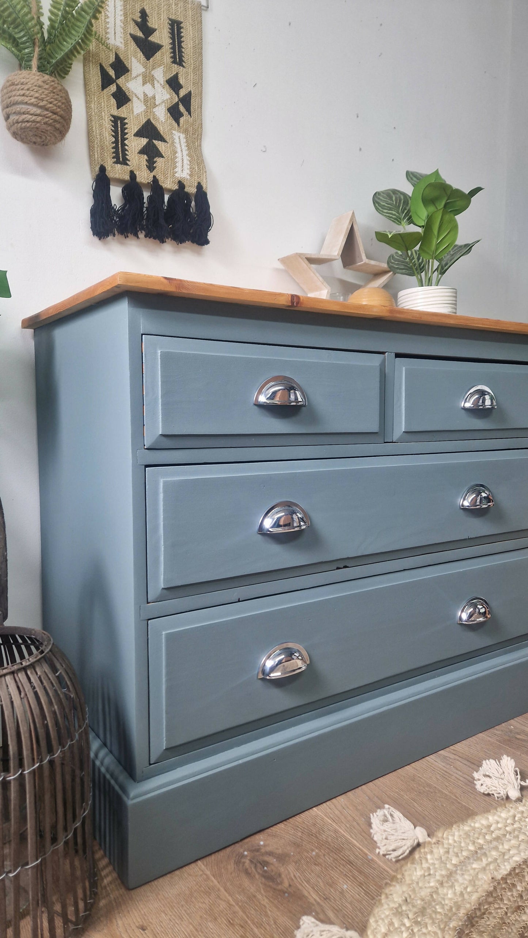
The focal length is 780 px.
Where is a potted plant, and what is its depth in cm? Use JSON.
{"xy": [427, 237], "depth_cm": 154.2}
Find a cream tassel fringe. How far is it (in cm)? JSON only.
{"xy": [395, 833], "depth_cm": 118.6}
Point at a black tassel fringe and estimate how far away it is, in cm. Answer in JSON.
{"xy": [151, 215], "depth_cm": 144.5}
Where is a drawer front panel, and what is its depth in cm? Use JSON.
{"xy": [235, 381], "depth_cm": 111.1}
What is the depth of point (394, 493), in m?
1.30
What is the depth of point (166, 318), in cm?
105.9
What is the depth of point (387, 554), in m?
1.32
